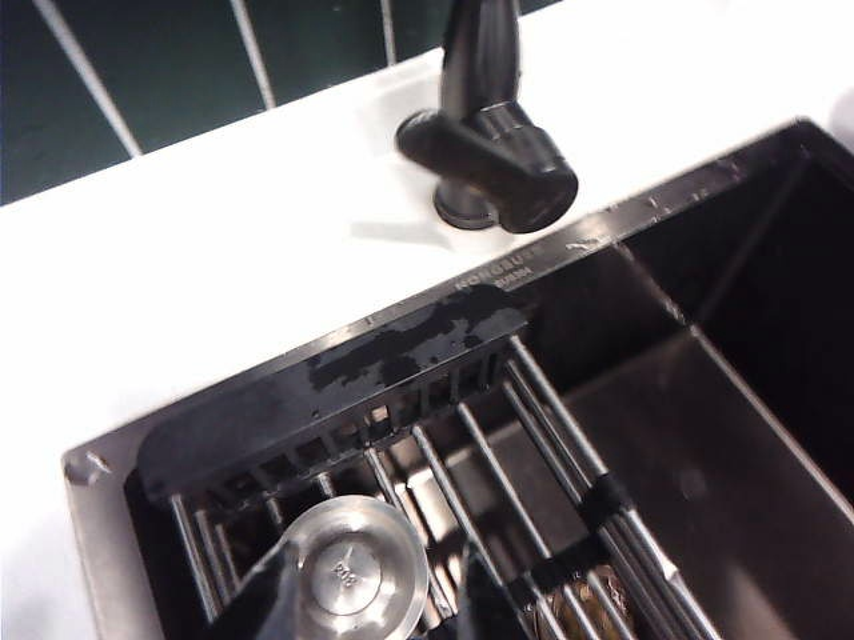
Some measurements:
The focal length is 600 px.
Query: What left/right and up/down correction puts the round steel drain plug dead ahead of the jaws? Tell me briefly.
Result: 3.8 centimeters to the left and 19.1 centimeters down.
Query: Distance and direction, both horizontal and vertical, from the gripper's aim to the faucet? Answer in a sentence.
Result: Move 2.7 centimeters to the right and 2.2 centimeters up.
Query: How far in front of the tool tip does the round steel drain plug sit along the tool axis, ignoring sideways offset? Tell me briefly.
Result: Around 14.9 centimeters forward.
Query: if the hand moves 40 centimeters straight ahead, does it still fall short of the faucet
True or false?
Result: false
